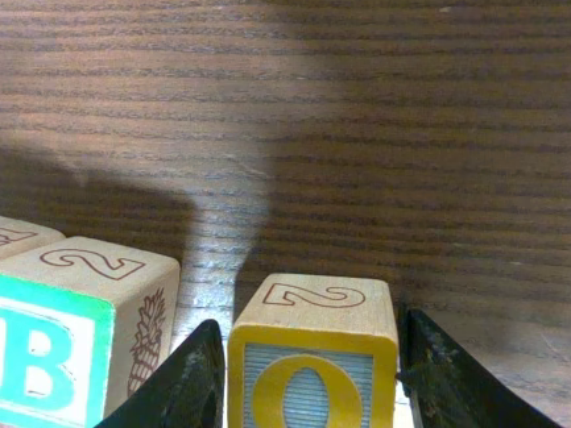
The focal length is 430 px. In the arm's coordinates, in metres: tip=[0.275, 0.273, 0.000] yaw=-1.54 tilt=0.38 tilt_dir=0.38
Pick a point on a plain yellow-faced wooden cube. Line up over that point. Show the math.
Plain yellow-faced wooden cube: pixel (313, 337)
Where the gripper would land: (303, 356)
Offset right in the picture ≈ 0.004 m
Offset up in the picture ≈ 0.013 m
Picture right, in the arm's axes = (cos(yaw), sin(yaw)) = (cos(-1.54), sin(-1.54)) = (0.031, -1.000)
Picture up, in the arm's axes = (-sin(yaw), cos(yaw)) = (1.000, 0.031)
Move = offset right * picture right + offset up * picture up = 0.004 * (0.031, -1.000) + 0.013 * (1.000, 0.031) = (0.013, -0.004) m
Goal = tip + move = (0.275, 0.273) + (0.013, -0.004) = (0.288, 0.269) m
Distance to move = sqrt(0.013^2 + (-0.004)^2) = 0.014 m
Lined up before the move (within 0.02 m)? 0.014 < 0.02, so yes
